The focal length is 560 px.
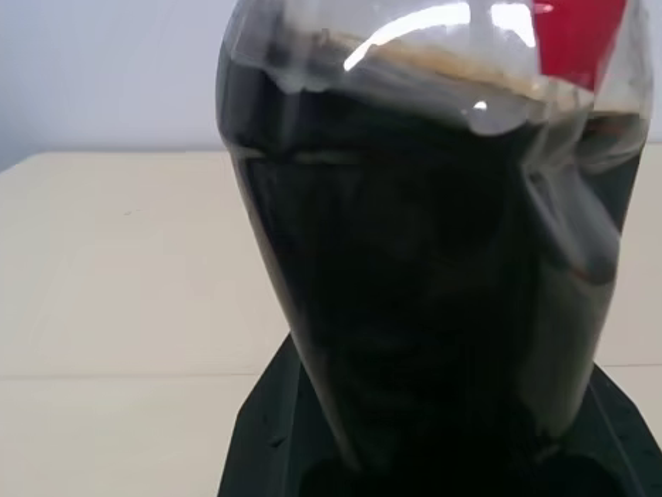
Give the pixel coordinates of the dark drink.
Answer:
[424,319]

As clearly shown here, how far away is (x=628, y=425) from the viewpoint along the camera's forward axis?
0.223 feet

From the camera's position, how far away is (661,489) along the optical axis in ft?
0.20

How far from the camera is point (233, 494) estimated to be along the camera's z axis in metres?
0.06

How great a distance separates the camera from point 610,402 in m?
0.07

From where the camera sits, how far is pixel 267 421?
0.220 feet

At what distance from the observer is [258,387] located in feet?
0.24

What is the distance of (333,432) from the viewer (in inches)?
2.56

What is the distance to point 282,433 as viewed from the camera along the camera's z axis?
0.07 meters
